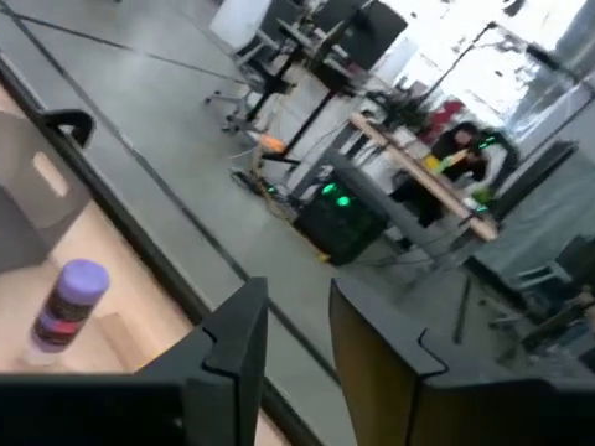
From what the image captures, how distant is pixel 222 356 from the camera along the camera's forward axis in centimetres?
6.3

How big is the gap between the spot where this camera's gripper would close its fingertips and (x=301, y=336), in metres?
2.085

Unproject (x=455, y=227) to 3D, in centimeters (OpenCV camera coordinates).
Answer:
(117.3, 3.3, 312.7)

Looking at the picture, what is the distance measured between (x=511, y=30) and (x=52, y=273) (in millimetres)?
4781

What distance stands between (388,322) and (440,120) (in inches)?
145.80

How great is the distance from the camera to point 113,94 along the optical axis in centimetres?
277.4

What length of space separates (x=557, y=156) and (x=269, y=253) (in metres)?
3.555

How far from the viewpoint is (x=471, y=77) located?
13.997 ft

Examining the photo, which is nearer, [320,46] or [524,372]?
[320,46]

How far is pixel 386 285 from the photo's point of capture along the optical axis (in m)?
3.264

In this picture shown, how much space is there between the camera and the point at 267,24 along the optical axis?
351.5 cm

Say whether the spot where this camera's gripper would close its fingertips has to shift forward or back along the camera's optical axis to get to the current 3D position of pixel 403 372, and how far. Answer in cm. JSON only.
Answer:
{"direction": "back", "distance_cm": 4.7}

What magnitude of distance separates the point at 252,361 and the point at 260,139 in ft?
11.233

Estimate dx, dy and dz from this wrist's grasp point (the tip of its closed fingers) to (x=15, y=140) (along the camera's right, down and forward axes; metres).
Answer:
(-0.287, -0.103, 0.275)

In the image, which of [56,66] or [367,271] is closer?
[56,66]

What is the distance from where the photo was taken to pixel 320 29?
10.024ft

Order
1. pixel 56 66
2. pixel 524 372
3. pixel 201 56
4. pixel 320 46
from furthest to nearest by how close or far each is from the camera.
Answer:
pixel 201 56 > pixel 524 372 > pixel 320 46 > pixel 56 66

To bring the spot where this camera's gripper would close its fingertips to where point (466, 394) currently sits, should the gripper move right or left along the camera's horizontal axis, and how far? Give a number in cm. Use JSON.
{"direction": "right", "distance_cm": 1.9}

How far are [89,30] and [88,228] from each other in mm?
3651

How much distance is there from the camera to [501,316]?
14.501 ft

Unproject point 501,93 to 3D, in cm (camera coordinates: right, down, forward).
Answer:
(204.4, -130.6, 424.6)

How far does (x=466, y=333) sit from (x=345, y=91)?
2.308 meters

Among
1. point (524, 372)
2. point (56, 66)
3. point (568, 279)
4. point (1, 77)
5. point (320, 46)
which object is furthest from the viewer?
point (568, 279)

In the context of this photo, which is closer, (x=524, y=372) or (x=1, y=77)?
(x=1, y=77)

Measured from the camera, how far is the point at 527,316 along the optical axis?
14.062 feet

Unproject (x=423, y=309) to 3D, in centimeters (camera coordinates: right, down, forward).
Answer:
(102.6, 70.9, 341.4)

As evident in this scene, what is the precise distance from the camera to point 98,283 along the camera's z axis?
276 millimetres
